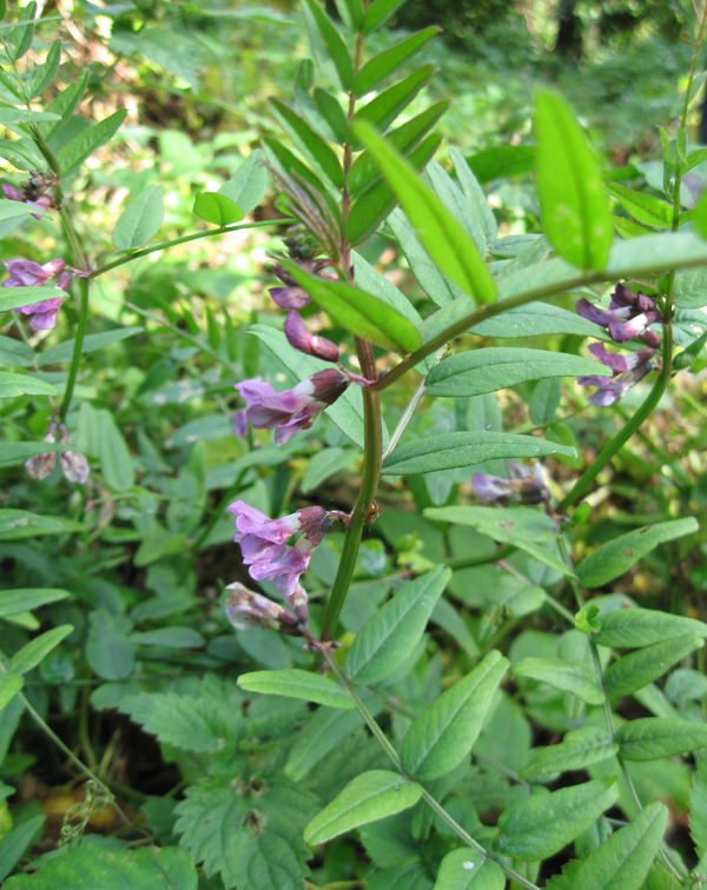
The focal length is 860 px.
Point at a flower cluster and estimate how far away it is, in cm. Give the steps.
Pixel: (276, 560)
Edges: (268, 625), (283, 517)
Size in pixels = √((283 - 268)² + (625 - 517)²) = 109 px
True size ≈ 1.5 cm
Depth = focal length · true size / size in pixels = 860 · 1.5 / 109 = 11.8 cm
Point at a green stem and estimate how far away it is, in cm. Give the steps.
Pixel: (187, 239)
Edges: (91, 272), (296, 220)
Size in pixels = √((296 - 91)² + (272 - 220)²) = 211 px
True size ≈ 3.4 cm
Depth = focal length · true size / size in pixels = 860 · 3.4 / 211 = 13.9 cm
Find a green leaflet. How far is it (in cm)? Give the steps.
Pixel: (466, 450)
Edges: (383, 462), (574, 450)
Size in pixels = √((574 - 383)² + (462 - 450)²) = 191 px
True size ≈ 2.5 cm
Depth = focal length · true size / size in pixels = 860 · 2.5 / 191 = 11.3 cm
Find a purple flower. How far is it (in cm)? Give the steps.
Pixel: (291, 403)
Edges: (248, 414), (348, 384)
Size in pixels = √((348 - 248)² + (414 - 384)²) = 104 px
True size ≈ 1.3 cm
Depth = focal length · true size / size in pixels = 860 · 1.3 / 104 = 10.8 cm
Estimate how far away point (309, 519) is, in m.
0.120
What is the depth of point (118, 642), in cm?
18.3
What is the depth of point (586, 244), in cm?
8.3
